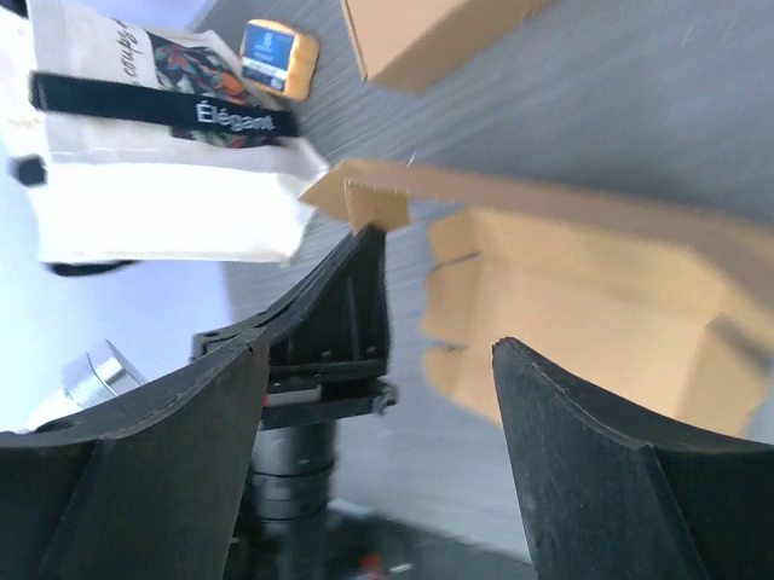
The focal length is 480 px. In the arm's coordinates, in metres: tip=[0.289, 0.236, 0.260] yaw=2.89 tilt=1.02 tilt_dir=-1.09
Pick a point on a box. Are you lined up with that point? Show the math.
Box: pixel (409, 42)
Where the gripper would land if lowered straight down: (658, 272)
Error right in the image ≈ -0.167 m
Error up in the image ≈ 0.164 m
Image right, in the arm's axes = (cos(yaw), sin(yaw)) = (cos(2.89), sin(2.89)) = (-0.969, 0.249)
Image up, in the arm's axes = (-sin(yaw), cos(yaw)) = (-0.249, -0.969)
Move = error right × image right + error up × image up = -0.167 × (-0.969, 0.249) + 0.164 × (-0.249, -0.969) = (0.121, -0.200) m
Target = tip + move = (0.289, 0.236) + (0.121, -0.200) = (0.410, 0.036) m
Length of the move = √(0.121² + (-0.200)²) = 0.234 m
Lined up (within 0.02 m)? 0.234 ≥ 0.02, so no
